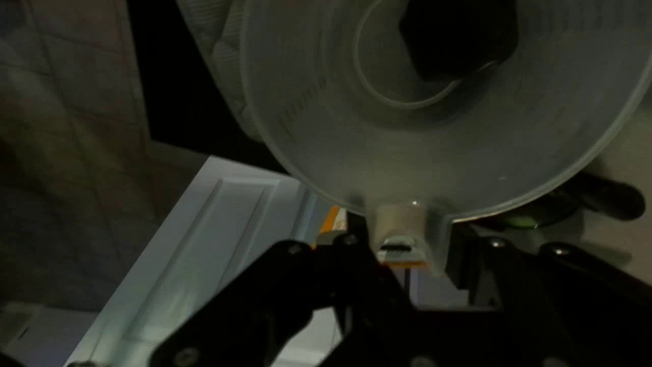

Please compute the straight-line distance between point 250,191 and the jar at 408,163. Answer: Approx. 119.5 cm.
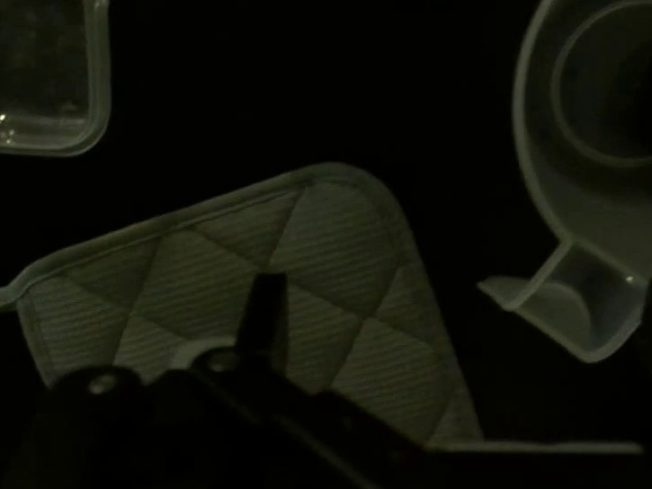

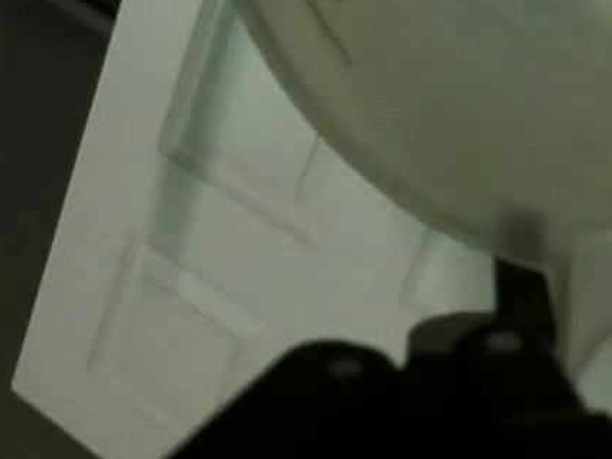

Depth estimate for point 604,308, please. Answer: Approx. 14.8 cm.
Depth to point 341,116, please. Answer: Approx. 16.4 cm.
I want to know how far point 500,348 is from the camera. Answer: Approx. 12.3 cm.
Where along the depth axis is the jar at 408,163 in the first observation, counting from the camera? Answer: Approx. 18.9 cm.
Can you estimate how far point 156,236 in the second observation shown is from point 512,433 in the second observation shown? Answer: Approx. 20.5 cm.
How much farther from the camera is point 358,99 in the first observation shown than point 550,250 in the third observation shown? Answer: 6.9 cm.
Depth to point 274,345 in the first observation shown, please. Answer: Approx. 10.7 cm.
